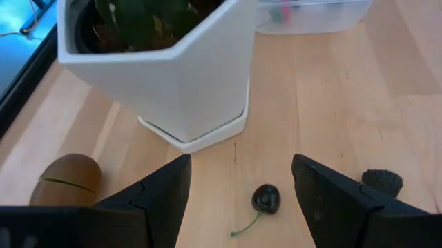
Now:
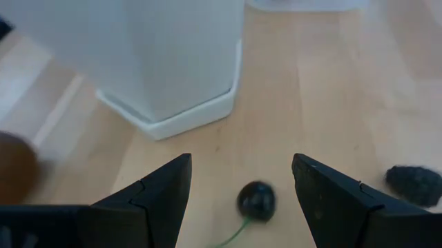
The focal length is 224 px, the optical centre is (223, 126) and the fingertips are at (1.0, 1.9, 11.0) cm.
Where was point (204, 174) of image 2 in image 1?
[226, 180]
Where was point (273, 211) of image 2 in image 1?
[278, 206]
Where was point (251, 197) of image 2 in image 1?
[261, 196]
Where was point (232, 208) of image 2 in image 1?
[248, 204]
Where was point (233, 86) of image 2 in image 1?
[245, 111]
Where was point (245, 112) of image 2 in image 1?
[254, 129]
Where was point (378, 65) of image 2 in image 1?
[362, 84]
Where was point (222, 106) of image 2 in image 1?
[236, 126]
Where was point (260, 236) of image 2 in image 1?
[269, 226]
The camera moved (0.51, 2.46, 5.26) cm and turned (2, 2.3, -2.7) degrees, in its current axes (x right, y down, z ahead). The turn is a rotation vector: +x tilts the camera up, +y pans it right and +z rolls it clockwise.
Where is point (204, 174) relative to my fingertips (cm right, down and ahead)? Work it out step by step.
In image 1: (226, 180)
Lens distortion: small
Without the rotation = (226, 180) rotated by (-2, -2.3, 2.7) degrees = (214, 188)
Parallax in y = 188 − 174 = 14 px
Pixels from centre = 188 − 126 = 62 px
Depth = (focal length × move down − pixels from centre × move ahead) ÷ parallax = (224 × 2.46 − 62 × 5.26) ÷ 14 = (551.04 − 326.12) ÷ 14 = 224.92 ÷ 14 = 16.1 cm
Right of the camera = (x − centre x) × depth ÷ focal length = (204 − 223) × 16.1 ÷ 224 = -1.4 cm
Down from the camera = (y − centre y) × depth ÷ focal length = (174 − 126) × 16.1 ÷ 224 = 3.5 cm
From the fingertips = (right, down, depth) − fingertips = (-1.4, 3.5, 16.1) − (1.0, 1.9, 11.0) = (-2.4, 1.6, 5.1) cm
Between the fingers? no
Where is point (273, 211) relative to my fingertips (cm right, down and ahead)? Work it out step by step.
In image 1: (278, 206)
Lens distortion: small
Without the rotation = (278, 206) rotated by (-2, -2.3, 2.7) degrees = (265, 217)
Parallax in x = 265 − 273 = -8 px, too small to triangulate
Estimated depth ≈ 13.5 cm
Right of the camera = (x − centre x) × depth ÷ focal length = (273 − 223) × 13.5 ÷ 224 = 3.0 cm
Down from the camera = (y − centre y) × depth ÷ focal length = (211 − 126) × 13.5 ÷ 224 = 5.1 cm
From the fingertips = (right, down, depth) − fingertips = (3.0, 5.1, 13.5) − (1.0, 1.9, 11.0) = (2.0, 3.2, 2.5) cm
Between the fingers? no
